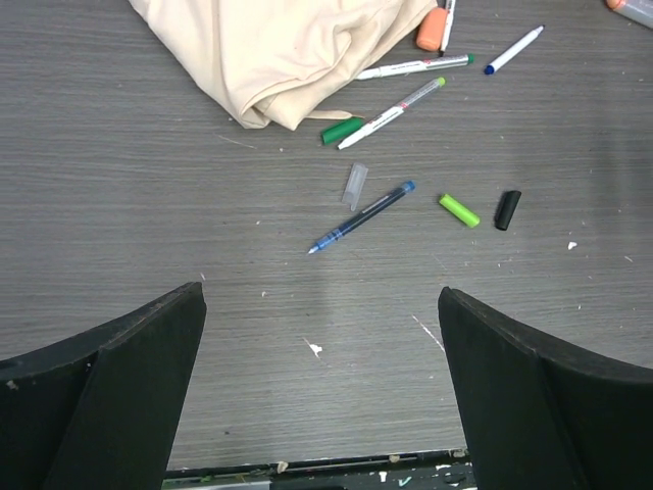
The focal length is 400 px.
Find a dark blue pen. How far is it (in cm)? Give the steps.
Pixel: (406, 188)
Edge pixels: (308, 252), (414, 182)
Size in pixels = sqrt((414 - 308)^2 + (252 - 182)^2) = 127 px
True size: about 12.2 cm
Depth = focal length * true size / size in pixels = 400 * 12.2 / 127 = 38.4 cm
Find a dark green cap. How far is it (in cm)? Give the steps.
Pixel: (339, 132)
Edge pixels: (322, 138), (363, 120)
Size in pixels = sqrt((363 - 322)^2 + (138 - 120)^2) = 45 px
True size: about 4.4 cm
Depth = focal length * true size / size in pixels = 400 * 4.4 / 45 = 39.1 cm
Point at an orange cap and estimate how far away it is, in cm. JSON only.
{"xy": [432, 30], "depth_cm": 38.9}
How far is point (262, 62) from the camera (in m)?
0.330
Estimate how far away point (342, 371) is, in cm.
36.7
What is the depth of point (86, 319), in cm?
34.6
